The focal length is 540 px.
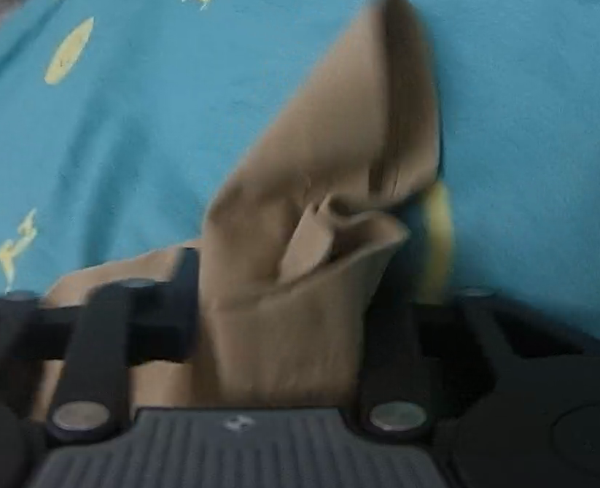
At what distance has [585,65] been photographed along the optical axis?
0.114m

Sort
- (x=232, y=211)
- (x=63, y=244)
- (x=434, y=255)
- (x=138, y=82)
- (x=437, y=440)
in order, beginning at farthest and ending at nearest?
(x=138, y=82), (x=63, y=244), (x=434, y=255), (x=232, y=211), (x=437, y=440)

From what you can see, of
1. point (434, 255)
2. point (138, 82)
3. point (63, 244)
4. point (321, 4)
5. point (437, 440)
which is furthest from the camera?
point (138, 82)

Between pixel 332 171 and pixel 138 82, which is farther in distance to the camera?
pixel 138 82

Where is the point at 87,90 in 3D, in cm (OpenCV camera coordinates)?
(-13.6, -9.6, 31.9)

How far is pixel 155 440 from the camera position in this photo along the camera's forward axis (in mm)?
59

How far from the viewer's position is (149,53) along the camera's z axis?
289 mm

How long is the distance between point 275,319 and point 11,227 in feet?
0.858

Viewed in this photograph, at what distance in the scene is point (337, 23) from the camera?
7.29 inches

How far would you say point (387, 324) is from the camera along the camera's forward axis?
0.084 meters

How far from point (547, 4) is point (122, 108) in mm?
224

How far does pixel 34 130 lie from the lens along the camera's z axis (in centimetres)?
35.0

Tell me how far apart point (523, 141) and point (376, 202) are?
0.043m

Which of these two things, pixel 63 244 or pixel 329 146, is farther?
pixel 63 244

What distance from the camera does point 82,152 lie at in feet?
0.911

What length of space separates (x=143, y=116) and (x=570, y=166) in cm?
21.1

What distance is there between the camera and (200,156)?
8.50 inches

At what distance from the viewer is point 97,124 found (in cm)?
28.5

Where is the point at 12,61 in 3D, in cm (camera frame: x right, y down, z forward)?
(-31.5, -19.0, 50.9)

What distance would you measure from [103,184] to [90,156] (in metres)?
0.033

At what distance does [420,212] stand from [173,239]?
0.347 ft

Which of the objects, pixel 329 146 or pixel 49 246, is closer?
pixel 329 146

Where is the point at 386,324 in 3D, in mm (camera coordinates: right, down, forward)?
(14, 13, 84)
